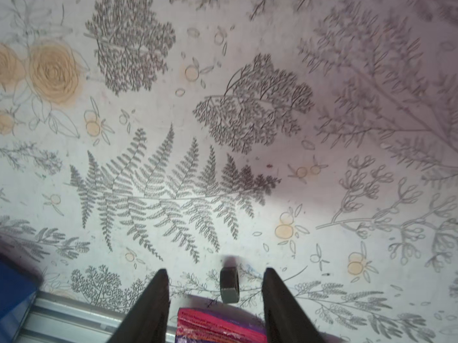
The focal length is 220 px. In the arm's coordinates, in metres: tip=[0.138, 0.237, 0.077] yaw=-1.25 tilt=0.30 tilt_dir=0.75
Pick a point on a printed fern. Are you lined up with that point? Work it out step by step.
Printed fern: at (150, 193)
Where the gripper would land: (226, 212)
Error right in the image ≈ -0.058 m
Error up in the image ≈ 0.013 m
Image right, in the arm's axes = (cos(yaw), sin(yaw)) = (cos(-1.25), sin(-1.25)) = (0.315, -0.949)
Image up, in the arm's axes = (-sin(yaw), cos(yaw)) = (0.949, 0.315)
Move = error right × image right + error up × image up = -0.058 × (0.315, -0.949) + 0.013 × (0.949, 0.315) = (-0.006, 0.059) m
Target = tip + move = (0.138, 0.237) + (-0.006, 0.059) = (0.132, 0.296) m
Distance to move = √((-0.006)² + 0.059²) = 0.059 m
Lined up (within 0.02 m)? 0.059 ≥ 0.02, so no
